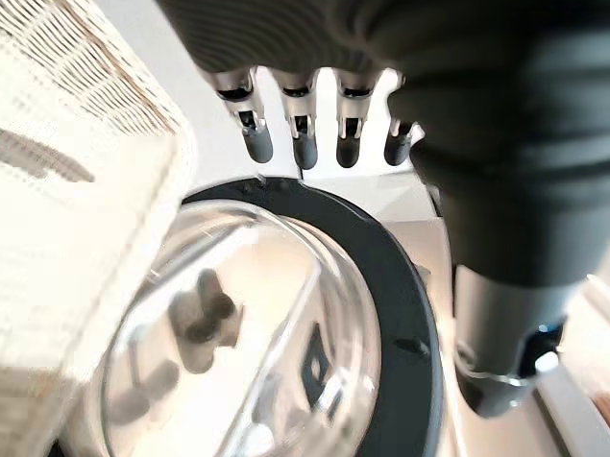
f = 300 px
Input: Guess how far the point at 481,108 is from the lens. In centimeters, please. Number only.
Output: 5.3
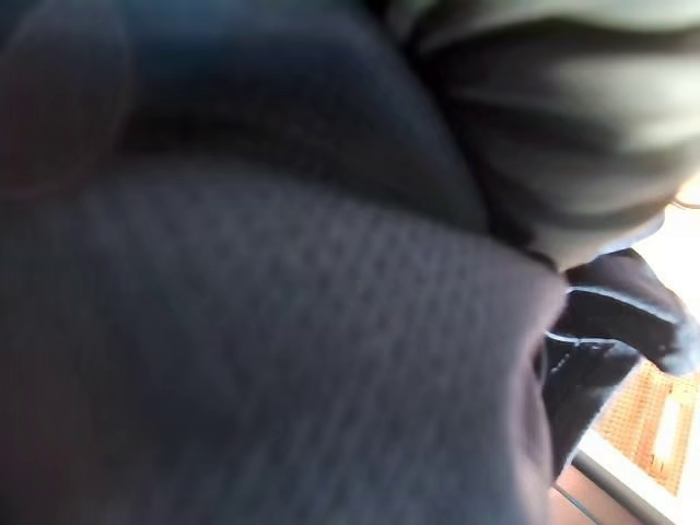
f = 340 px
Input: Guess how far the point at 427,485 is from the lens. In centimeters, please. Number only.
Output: 6.2
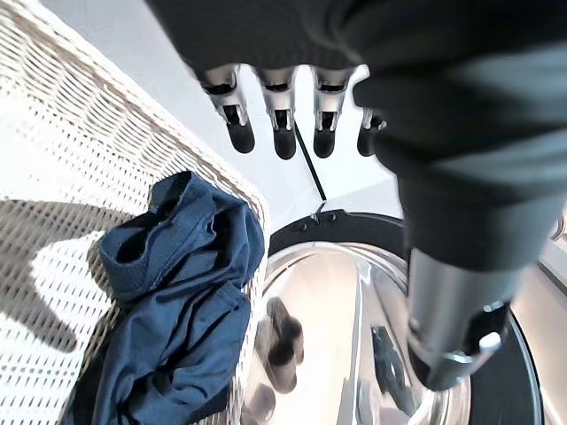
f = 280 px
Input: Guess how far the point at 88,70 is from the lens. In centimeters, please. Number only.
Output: 22.5
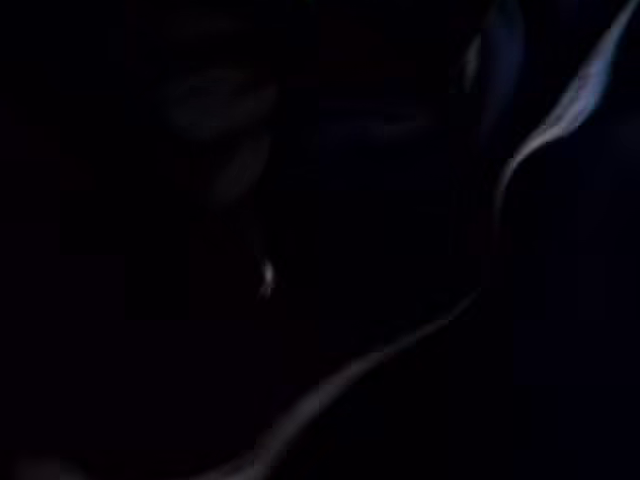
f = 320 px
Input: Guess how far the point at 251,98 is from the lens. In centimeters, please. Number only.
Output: 9.4
